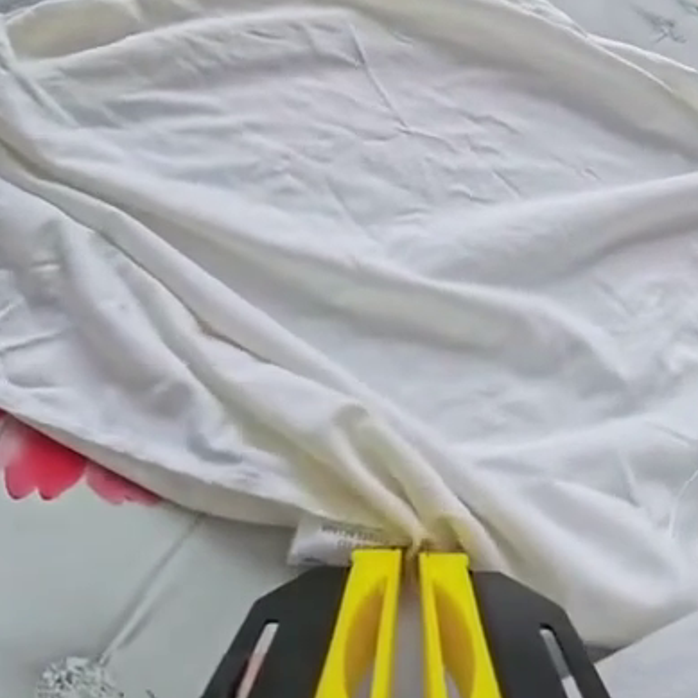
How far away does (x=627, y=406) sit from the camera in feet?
0.65

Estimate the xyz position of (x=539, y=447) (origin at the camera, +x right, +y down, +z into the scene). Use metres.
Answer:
(0.073, 0.035, 0.185)

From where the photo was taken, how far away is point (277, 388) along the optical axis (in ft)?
0.56

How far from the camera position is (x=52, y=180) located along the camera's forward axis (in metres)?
0.21

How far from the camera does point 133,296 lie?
0.612 ft

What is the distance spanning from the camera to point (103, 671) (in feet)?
0.44

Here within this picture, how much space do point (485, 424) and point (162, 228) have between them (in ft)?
0.48

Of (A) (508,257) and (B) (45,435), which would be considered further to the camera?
(A) (508,257)

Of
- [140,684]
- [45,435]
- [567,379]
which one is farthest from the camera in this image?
[567,379]

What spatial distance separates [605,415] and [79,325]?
0.693 feet

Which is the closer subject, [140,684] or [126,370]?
[140,684]

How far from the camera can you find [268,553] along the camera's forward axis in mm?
158

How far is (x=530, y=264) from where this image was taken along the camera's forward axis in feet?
0.70

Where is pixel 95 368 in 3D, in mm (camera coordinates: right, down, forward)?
(-91, 1, 178)

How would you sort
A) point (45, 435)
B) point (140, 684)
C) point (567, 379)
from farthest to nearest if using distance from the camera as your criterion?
point (567, 379) > point (45, 435) > point (140, 684)

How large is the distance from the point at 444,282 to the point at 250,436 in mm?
93

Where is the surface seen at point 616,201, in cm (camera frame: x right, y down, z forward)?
(12.5, -8.2, 23.5)

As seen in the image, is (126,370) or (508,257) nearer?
(126,370)

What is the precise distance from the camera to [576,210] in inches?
8.95

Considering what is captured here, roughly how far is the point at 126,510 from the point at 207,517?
1.14 inches

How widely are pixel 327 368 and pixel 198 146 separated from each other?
0.12m

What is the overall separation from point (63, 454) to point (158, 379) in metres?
0.04

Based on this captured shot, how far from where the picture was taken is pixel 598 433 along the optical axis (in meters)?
0.19
